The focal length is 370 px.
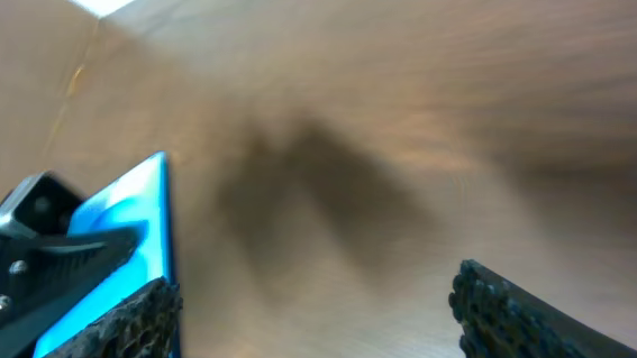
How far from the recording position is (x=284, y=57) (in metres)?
0.382

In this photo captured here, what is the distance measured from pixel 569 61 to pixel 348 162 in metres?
0.158

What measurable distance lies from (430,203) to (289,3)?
0.285m

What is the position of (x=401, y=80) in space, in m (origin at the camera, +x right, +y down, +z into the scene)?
(0.065, -0.078, 0.290)

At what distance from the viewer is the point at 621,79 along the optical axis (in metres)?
0.208

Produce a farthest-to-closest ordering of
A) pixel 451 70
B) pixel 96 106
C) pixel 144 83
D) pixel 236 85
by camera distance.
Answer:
pixel 96 106, pixel 144 83, pixel 236 85, pixel 451 70

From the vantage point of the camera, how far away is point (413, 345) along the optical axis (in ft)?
0.752

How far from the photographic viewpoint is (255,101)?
0.389 m

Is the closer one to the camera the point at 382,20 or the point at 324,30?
the point at 382,20

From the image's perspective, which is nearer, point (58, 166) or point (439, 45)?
point (439, 45)

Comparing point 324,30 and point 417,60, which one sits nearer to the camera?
point 417,60

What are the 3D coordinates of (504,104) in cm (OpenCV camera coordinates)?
(12.0, -4.8, 23.9)

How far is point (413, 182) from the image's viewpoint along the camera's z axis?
26.0cm

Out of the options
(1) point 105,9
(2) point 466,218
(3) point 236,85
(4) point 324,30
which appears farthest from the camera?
(1) point 105,9

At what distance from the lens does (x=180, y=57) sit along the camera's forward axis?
52.2 centimetres

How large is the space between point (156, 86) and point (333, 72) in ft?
1.087

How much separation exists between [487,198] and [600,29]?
0.119 m

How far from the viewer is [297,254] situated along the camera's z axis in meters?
0.300

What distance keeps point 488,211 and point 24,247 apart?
0.853ft

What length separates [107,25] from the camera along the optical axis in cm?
77.4

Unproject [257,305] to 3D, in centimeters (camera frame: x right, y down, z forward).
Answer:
(-5.2, 10.7, 30.8)

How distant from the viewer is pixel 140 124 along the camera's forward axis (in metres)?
0.533

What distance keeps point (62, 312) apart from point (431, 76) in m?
0.270
